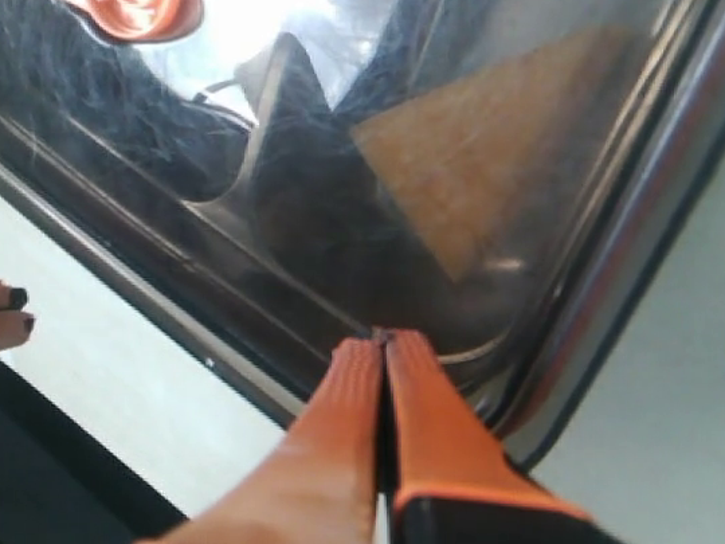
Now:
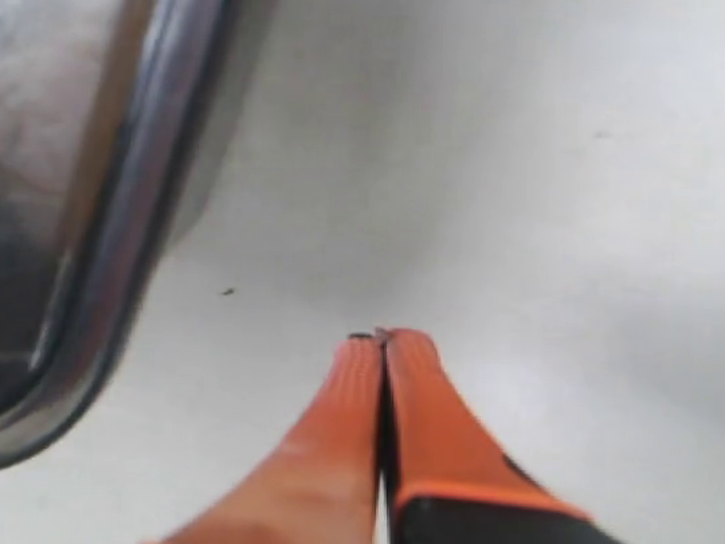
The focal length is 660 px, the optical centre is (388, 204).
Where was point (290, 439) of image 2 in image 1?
on the gripper
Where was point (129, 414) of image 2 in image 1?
hidden
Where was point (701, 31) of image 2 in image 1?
out of view
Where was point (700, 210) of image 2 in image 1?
out of view
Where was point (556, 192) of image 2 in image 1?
out of view
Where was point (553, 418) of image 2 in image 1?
out of view
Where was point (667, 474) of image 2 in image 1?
out of view
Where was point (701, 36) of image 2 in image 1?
out of view
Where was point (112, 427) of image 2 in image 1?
hidden
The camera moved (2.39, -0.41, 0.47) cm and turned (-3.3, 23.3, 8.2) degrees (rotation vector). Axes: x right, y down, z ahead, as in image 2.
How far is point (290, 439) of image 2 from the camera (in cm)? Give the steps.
In image 1: it moves with the camera, so can't triangulate
Depth ≈ 8.1 cm
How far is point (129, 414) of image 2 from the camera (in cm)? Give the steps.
In image 1: hidden, so can't triangulate
Depth ≈ 21.0 cm
